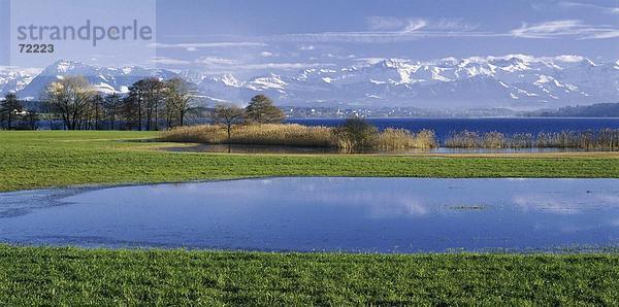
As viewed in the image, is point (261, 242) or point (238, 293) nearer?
point (238, 293)

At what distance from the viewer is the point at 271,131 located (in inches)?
2077

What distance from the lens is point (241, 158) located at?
1255 inches

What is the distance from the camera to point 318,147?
1871 inches

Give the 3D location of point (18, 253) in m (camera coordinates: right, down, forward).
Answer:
(-4.69, 1.62, 10.34)

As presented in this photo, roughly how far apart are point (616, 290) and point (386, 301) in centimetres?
297

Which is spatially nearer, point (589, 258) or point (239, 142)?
point (589, 258)

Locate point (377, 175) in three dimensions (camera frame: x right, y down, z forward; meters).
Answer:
(2.67, 0.88, 25.39)

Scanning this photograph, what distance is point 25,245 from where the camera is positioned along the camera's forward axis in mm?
11750

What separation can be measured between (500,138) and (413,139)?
7.04m

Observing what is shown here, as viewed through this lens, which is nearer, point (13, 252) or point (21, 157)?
point (13, 252)

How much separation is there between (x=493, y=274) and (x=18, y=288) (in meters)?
6.30

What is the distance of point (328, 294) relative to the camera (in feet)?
25.9

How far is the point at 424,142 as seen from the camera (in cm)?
4697

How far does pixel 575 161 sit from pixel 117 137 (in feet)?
143

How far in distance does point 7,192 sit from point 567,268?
17.5 m

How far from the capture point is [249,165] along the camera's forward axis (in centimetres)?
2898

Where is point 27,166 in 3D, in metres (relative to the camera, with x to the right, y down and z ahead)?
(-11.91, 0.54, 27.09)

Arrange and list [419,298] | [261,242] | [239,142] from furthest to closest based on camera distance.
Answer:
[239,142]
[261,242]
[419,298]

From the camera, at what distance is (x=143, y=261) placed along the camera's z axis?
32.2 ft

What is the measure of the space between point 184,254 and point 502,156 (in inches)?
1116

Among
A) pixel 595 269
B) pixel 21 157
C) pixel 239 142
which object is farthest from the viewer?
pixel 239 142

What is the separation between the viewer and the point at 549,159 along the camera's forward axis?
31.7 metres
